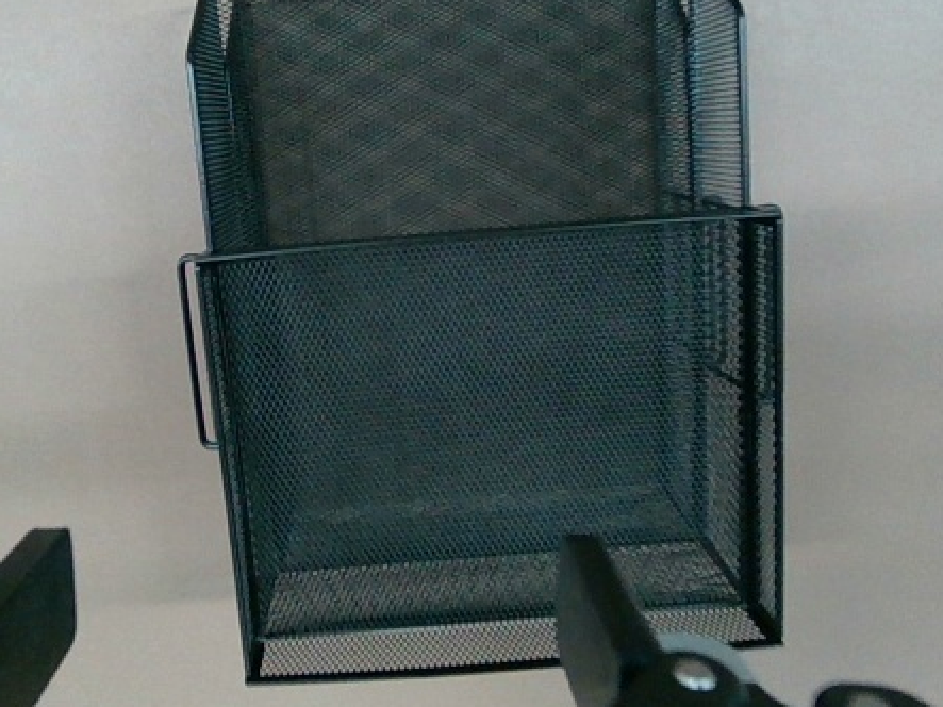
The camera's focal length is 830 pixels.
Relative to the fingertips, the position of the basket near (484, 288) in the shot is higher.
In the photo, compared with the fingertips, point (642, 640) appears lower.
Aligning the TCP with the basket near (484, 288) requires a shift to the right.
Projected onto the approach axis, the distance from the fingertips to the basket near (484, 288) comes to 335 millimetres.
